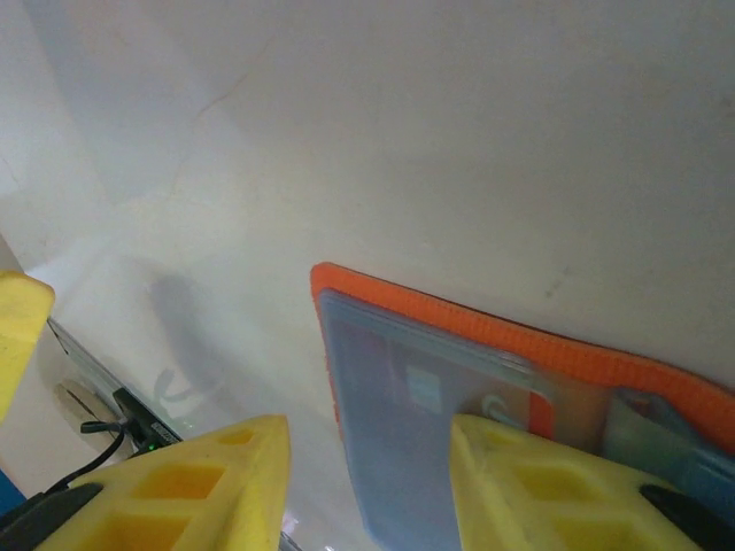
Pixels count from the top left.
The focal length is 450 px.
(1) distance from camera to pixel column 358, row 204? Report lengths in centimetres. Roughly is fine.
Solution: About 9 centimetres from the camera.
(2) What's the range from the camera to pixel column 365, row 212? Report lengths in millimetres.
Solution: It's 92 millimetres away.
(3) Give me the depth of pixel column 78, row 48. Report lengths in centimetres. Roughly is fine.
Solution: Maybe 14 centimetres.
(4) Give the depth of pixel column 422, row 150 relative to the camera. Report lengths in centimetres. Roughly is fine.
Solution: I'd estimate 8 centimetres.
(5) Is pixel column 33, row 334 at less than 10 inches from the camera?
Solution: yes
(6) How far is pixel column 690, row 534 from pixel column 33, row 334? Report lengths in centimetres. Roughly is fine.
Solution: Around 17 centimetres, point to point.
